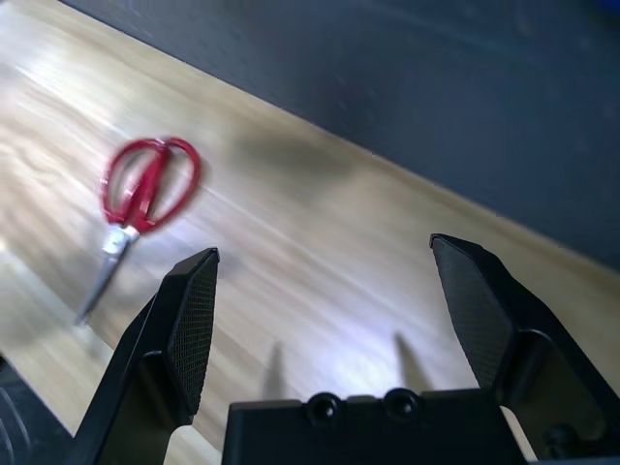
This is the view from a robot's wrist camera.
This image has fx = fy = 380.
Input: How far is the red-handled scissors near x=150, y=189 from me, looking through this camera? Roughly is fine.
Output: Depth: 32 centimeters.
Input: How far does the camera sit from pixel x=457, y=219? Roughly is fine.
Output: The depth is 28 centimeters.
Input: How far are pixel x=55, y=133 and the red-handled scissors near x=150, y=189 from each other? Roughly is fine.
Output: roughly 14 centimeters
